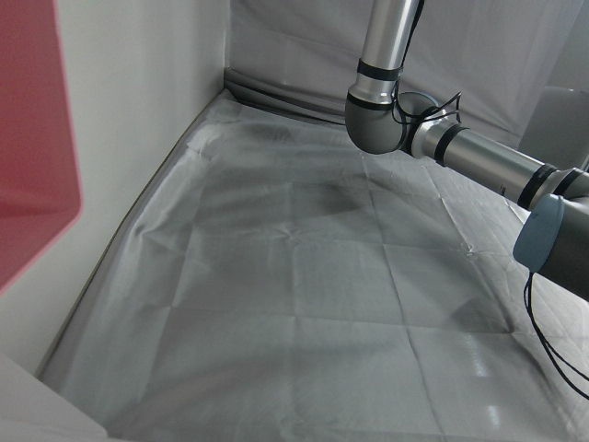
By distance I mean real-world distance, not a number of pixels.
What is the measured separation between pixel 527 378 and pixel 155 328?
0.472 m

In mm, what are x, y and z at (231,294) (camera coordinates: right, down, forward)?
(-86, 98, 566)

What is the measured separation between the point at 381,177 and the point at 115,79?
56.5cm

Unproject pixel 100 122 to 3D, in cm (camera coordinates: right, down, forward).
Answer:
(-24.0, -12.2, 52.3)

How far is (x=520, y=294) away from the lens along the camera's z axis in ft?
2.242

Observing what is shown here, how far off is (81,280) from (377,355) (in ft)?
1.244

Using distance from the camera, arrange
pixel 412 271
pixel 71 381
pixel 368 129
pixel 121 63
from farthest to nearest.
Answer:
1. pixel 368 129
2. pixel 412 271
3. pixel 121 63
4. pixel 71 381

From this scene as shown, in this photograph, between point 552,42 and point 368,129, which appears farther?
point 552,42

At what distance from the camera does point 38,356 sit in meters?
0.452

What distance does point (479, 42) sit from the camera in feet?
3.995

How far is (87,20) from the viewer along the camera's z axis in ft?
1.485

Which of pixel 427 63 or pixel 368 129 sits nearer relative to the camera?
pixel 368 129

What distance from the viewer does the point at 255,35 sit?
1.149 metres

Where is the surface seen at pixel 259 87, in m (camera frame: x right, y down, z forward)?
(-0.104, -0.378, 1.198)

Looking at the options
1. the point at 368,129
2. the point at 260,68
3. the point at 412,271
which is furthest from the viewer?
the point at 260,68

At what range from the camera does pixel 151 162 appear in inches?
28.61

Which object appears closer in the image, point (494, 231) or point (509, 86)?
point (494, 231)

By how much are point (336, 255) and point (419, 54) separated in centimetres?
80.8

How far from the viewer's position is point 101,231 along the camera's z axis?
0.579 m

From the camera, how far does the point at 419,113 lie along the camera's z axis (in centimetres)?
84.8

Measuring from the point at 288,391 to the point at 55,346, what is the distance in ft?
0.848

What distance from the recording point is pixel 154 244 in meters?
0.619

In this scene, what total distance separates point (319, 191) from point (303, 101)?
0.479 m
